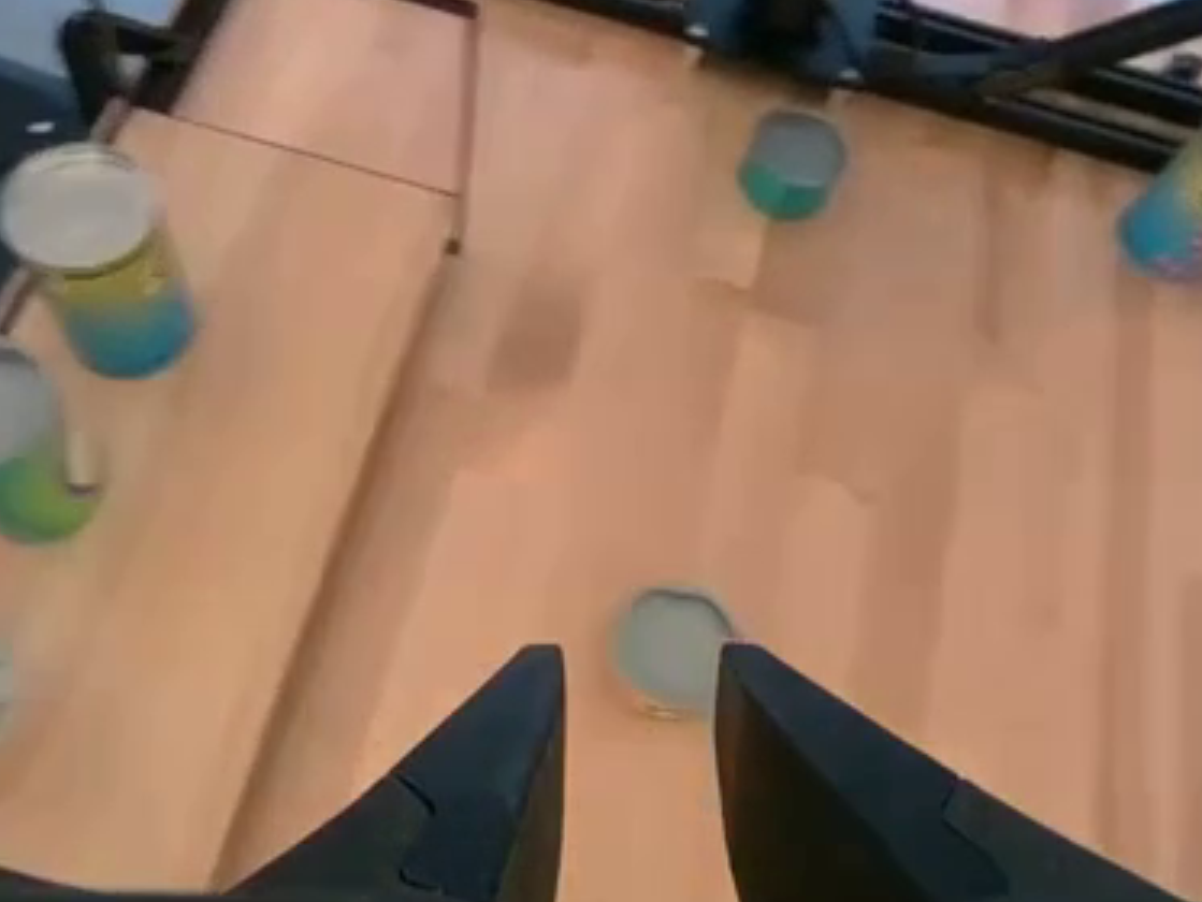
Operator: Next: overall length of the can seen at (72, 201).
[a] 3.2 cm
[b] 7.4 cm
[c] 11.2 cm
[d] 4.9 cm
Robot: c
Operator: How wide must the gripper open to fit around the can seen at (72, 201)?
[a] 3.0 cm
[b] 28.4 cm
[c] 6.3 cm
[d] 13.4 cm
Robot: c
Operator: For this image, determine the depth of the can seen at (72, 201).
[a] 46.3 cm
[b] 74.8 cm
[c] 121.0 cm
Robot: a
